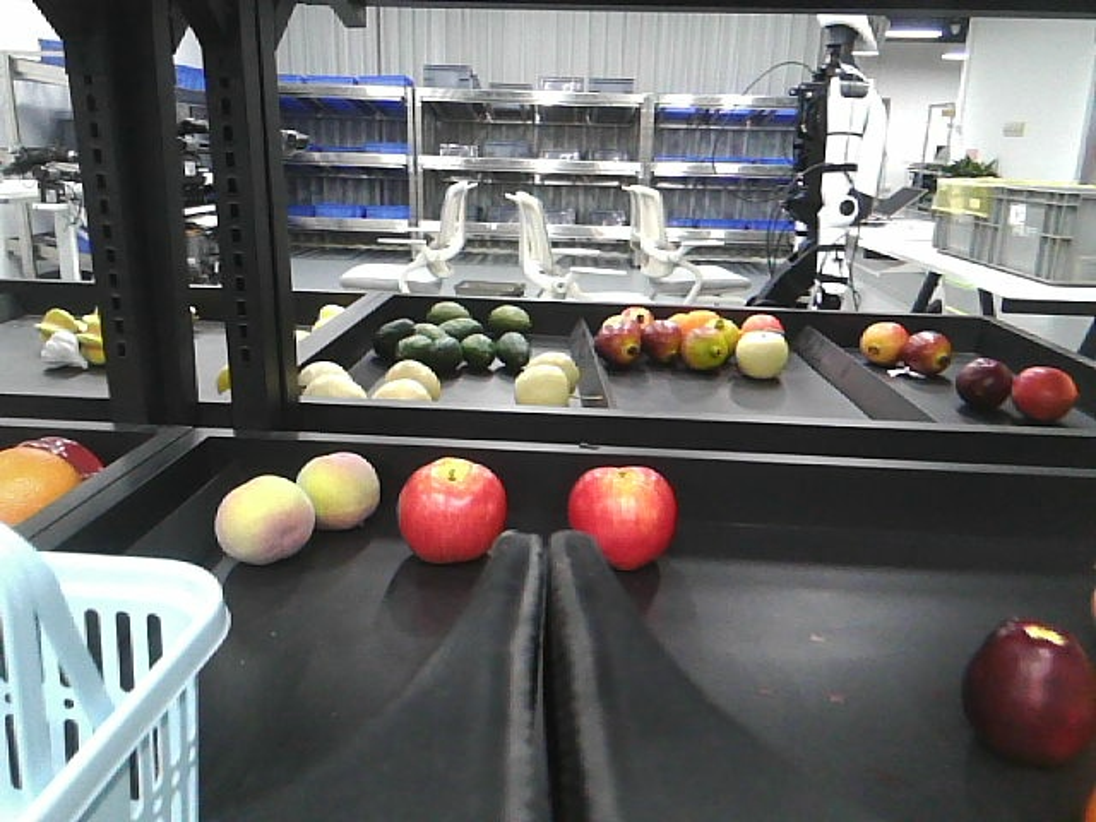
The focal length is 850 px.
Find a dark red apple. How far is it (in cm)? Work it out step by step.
Position in the image: (1030, 680)
Opposite edges: (1029, 620), (1029, 762)
Size in the image = 762 - 620 = 142 px
Actual size ~ 8.3 cm
Depth = focal length * actual size / size in the image = 850 * 8.3 / 142 = 49.7 cm
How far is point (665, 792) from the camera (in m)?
0.061
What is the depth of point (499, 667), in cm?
8.2
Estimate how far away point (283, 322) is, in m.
0.916
